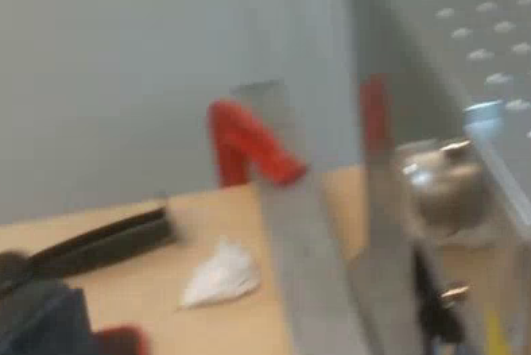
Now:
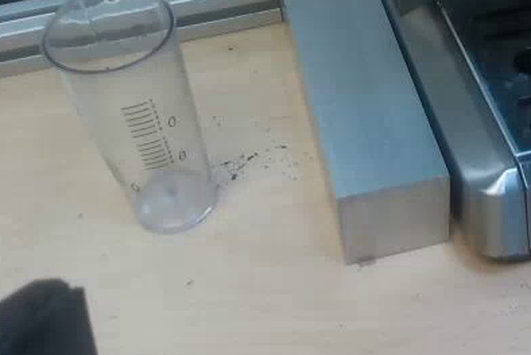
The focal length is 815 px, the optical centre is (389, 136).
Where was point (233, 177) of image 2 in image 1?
out of view
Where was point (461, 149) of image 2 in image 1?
out of view
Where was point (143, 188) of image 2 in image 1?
out of view
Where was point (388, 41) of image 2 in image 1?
out of view
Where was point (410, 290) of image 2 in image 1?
out of view
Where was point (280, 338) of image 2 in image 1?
out of view
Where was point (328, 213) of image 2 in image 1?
out of view
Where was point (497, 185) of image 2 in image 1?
out of view
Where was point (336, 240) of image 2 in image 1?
out of view
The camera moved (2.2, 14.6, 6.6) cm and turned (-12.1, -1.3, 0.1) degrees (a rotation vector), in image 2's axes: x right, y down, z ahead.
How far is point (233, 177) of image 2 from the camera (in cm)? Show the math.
In image 1: out of view, so can't triangulate
Depth ≈ 41.7 cm
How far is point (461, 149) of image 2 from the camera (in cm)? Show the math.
In image 1: out of view, so can't triangulate
Depth ≈ 35.4 cm
